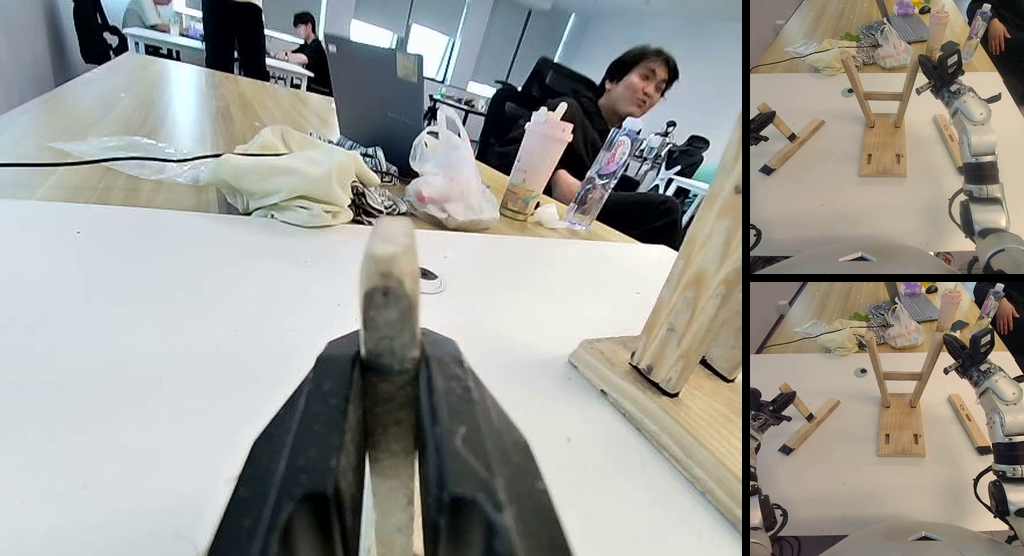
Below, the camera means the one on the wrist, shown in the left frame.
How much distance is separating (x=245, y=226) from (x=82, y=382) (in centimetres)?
22.2

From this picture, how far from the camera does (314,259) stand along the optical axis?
34.8 centimetres

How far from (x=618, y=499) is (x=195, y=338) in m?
0.276

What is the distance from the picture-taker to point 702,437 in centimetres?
22.7

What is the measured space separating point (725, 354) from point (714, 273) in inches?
5.08

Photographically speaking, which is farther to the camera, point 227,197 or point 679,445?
point 227,197

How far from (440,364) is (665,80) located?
1496 millimetres

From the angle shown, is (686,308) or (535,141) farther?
(535,141)

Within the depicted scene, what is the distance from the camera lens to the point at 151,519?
0.479 feet

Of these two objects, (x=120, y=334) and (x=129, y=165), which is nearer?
(x=120, y=334)

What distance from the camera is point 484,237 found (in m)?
0.510

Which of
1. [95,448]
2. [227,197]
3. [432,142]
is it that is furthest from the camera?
[432,142]

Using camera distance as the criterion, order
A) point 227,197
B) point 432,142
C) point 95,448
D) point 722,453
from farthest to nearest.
point 432,142, point 227,197, point 722,453, point 95,448

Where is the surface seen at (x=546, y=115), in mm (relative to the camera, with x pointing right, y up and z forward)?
(296, 339, 631)

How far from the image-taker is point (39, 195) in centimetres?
34.1

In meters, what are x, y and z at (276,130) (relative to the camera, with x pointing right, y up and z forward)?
(-0.139, 0.230, 0.464)

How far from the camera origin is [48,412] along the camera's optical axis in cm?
17.1

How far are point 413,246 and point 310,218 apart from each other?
35.2 cm

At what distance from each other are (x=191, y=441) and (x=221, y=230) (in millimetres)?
238

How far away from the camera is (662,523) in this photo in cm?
19.6

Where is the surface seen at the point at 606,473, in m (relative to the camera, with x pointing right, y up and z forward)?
(0.138, -0.105, 0.216)

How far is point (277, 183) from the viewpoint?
1.279 feet

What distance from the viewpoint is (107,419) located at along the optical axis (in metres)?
0.175
